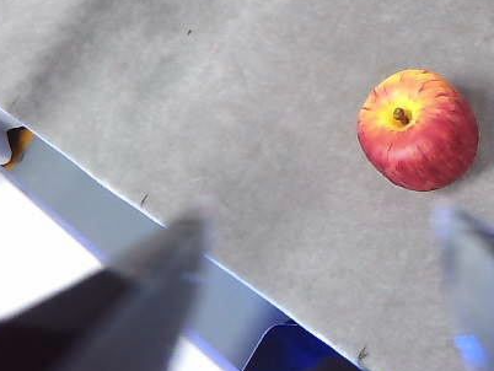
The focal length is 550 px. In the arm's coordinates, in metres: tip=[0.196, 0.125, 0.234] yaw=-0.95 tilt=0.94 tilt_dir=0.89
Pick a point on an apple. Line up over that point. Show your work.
Apple: pixel (417, 121)
Spot straight below the gripper: (460, 340)
Error right in the image ≈ -0.002 m
Error up in the image ≈ 0.110 m
Image right, in the arm's axes = (cos(yaw), sin(yaw)) = (cos(-0.95), sin(-0.95)) = (0.582, -0.813)
Image up, in the arm's axes = (-sin(yaw), cos(yaw)) = (0.813, 0.582)
Move = error right × image right + error up × image up = -0.002 × (0.582, -0.813) + 0.110 × (0.813, 0.582) = (0.088, 0.066) m
New position = tip + move = (0.196, 0.125) + (0.088, 0.066) = (0.284, 0.191) m
Distance to move = √(0.088² + 0.066²) = 0.110 m
Lined up before moving (within 0.02 m)? 0.110 ≥ 0.02, so no
